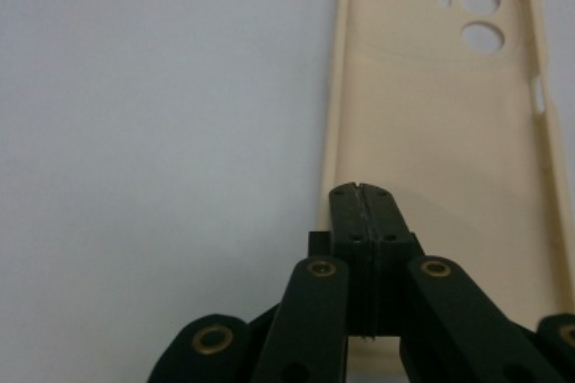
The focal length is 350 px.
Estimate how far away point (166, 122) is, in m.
0.126
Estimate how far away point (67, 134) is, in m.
0.122
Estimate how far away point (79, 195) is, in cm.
11.4
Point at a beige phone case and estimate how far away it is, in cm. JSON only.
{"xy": [443, 134], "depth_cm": 13.0}
